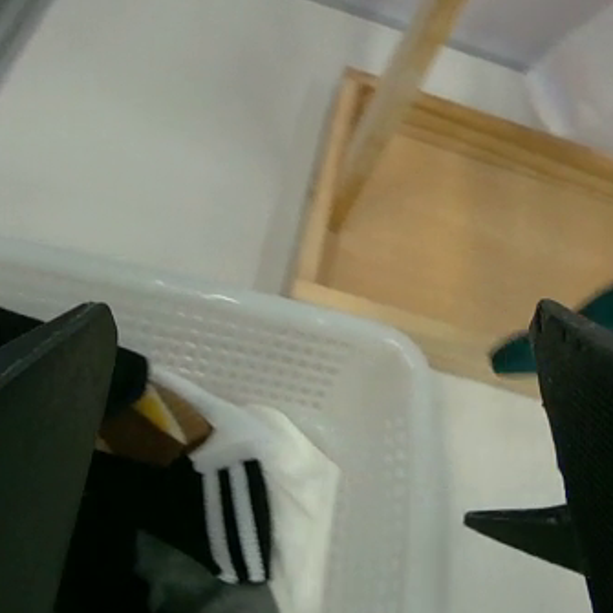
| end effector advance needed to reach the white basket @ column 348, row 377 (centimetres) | 14.6 |
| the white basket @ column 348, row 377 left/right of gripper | right |
